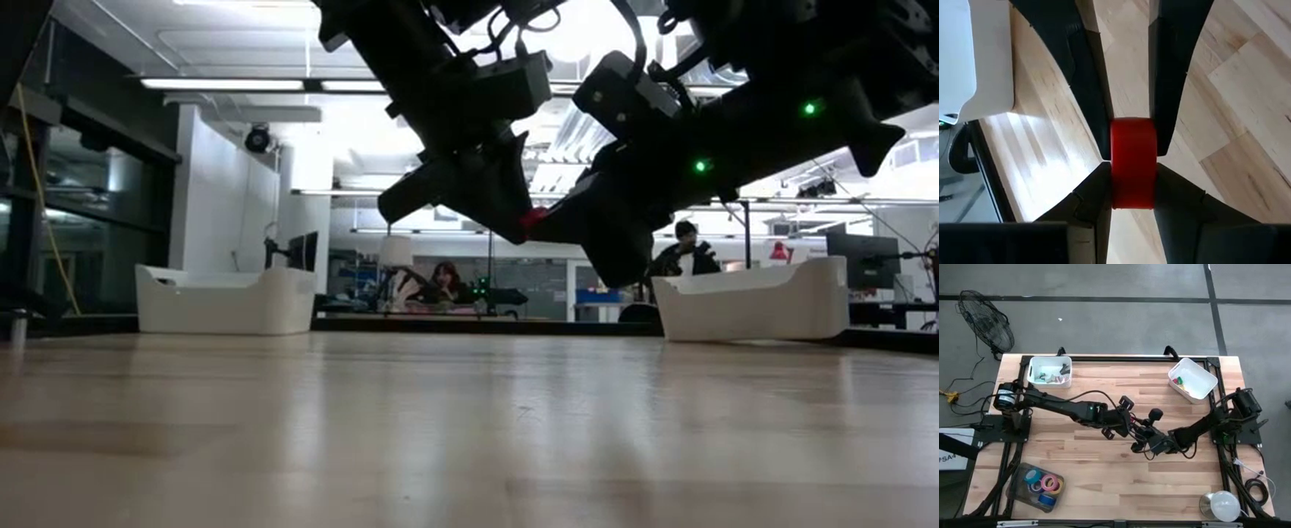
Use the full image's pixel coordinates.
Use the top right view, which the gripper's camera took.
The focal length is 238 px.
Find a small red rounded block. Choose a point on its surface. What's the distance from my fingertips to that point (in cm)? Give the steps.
Where the fingertips would meet: at (1137, 175), depth ≈ 11.0 cm
Small red rounded block: at (1134, 162), depth ≈ 8.9 cm
Forward = object depth - fingertip depth = 8.9 - 11.0 = -2.1 cm
Right of the fingertips ≈ -0.3 cm
Down from the fingertips ≈ -0.8 cm
Total distance = sqrt(forward^2 + right^2 + down^2) = sqrt((-2.1)^2 + (-0.3)^2 + (-0.8)^2) = 2.3 cm
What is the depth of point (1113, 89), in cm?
23.5
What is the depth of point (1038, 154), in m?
0.330
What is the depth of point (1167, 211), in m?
0.086
